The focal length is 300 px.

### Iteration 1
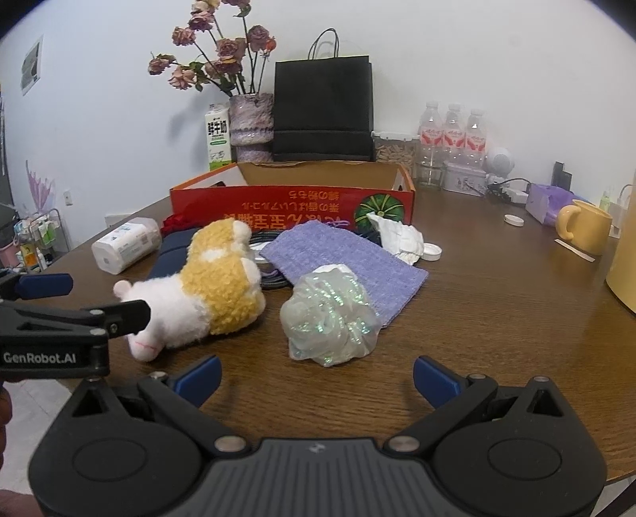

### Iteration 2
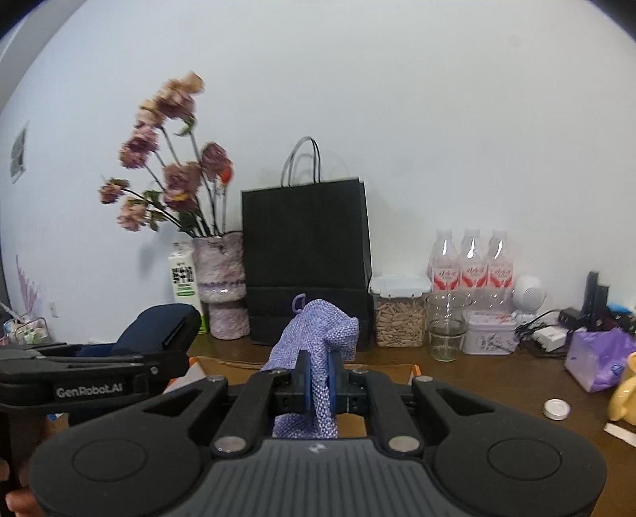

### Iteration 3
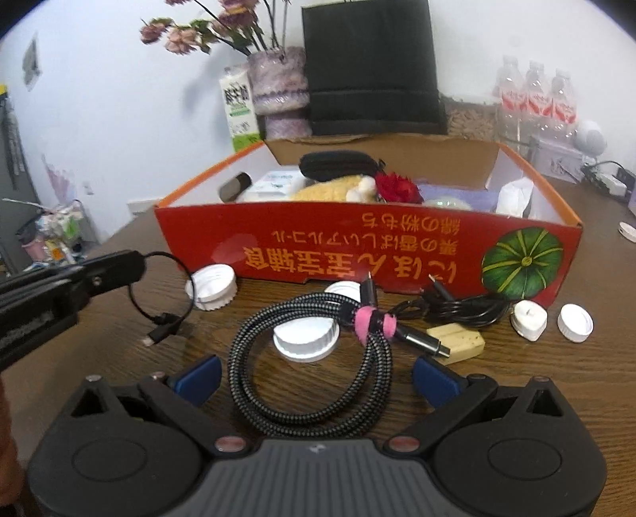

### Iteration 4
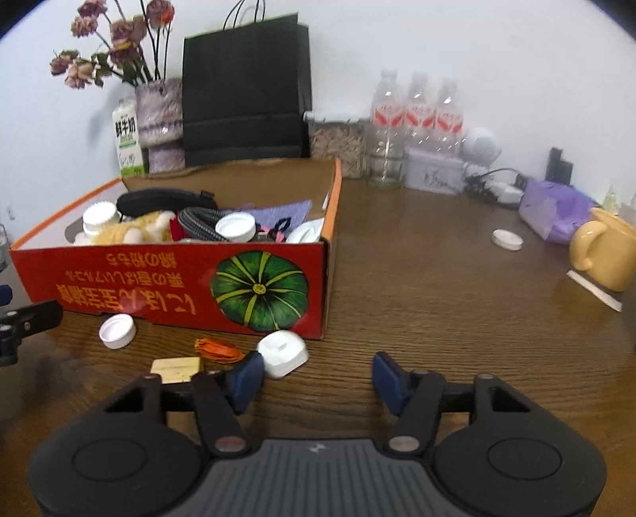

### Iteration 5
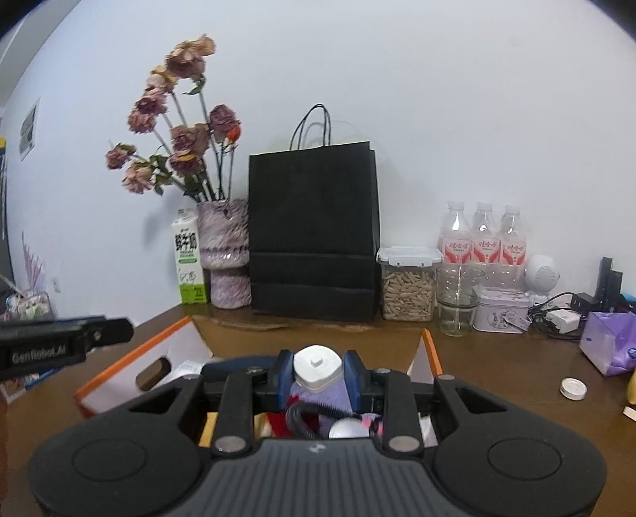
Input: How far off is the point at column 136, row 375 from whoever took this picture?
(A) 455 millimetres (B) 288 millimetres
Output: (B)
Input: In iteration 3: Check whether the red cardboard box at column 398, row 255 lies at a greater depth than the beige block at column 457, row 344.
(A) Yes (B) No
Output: (A)
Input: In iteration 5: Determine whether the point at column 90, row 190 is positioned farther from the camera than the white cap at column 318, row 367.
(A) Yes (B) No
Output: (A)
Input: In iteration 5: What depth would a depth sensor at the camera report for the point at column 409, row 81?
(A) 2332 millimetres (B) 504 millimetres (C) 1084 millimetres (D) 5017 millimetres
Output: (B)
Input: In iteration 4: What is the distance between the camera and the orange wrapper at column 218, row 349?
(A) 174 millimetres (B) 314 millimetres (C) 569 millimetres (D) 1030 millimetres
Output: (A)
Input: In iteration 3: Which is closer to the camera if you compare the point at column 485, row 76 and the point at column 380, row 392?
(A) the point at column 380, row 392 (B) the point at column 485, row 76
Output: (A)
